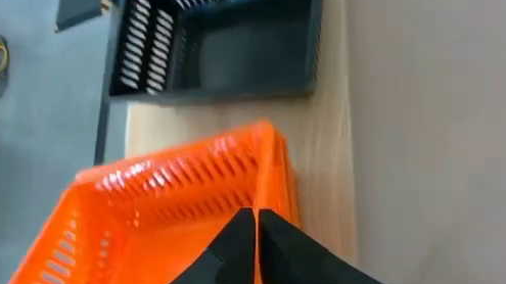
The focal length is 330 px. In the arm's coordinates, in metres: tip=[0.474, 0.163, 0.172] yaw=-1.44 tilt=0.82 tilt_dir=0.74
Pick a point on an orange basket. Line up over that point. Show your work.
Orange basket: at (146, 206)
Going straight down, the gripper lands at: (342, 242)
Error right in the picture ≈ -0.123 m
Error up in the picture ≈ 0.026 m
Picture right, in the arm's axes = (cos(yaw), sin(yaw)) = (cos(-1.44), sin(-1.44)) = (0.130, -0.991)
Picture up, in the arm's axes = (-sin(yaw), cos(yaw)) = (0.991, 0.130)
Move = error right × picture right + error up × picture up = -0.123 × (0.130, -0.991) + 0.026 × (0.991, 0.130) = (0.010, 0.125) m
New position = tip + move = (0.474, 0.163) + (0.010, 0.125) = (0.484, 0.288) m
Length of the move = √(0.010² + 0.125²) = 0.125 m
Already lined up (within 0.02 m)? 0.125 ≥ 0.02, so no
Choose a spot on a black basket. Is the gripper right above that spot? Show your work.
Black basket: at (217, 43)
Going straight down, the gripper lands at: (342, 242)
Error right in the picture ≈ -0.089 m
Error up in the picture ≈ 0.175 m
Picture right, in the arm's axes = (cos(yaw), sin(yaw)) = (cos(-1.44), sin(-1.44)) = (0.130, -0.991)
Picture up, in the arm's axes = (-sin(yaw), cos(yaw)) = (0.991, 0.130)
Move = error right × picture right + error up × picture up = -0.089 × (0.130, -0.991) + 0.175 × (0.991, 0.130) = (0.162, 0.111) m
New position = tip + move = (0.474, 0.163) + (0.162, 0.111) = (0.636, 0.274) m
Length of the move = √(0.162² + 0.111²) = 0.196 m
Lined up (within 0.02 m)? 0.196 ≥ 0.02, so no
